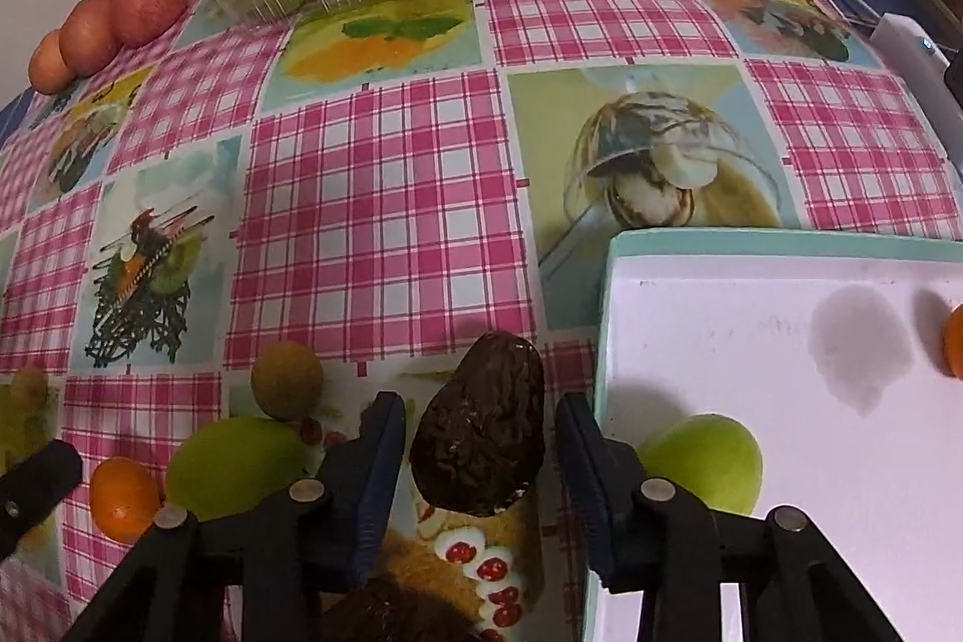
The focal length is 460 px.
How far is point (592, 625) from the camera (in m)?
0.089
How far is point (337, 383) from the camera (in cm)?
15.1
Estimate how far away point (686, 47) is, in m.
0.181
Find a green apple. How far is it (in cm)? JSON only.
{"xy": [708, 456], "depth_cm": 9.5}
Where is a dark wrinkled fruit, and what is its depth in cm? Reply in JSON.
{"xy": [476, 456], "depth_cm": 11.1}
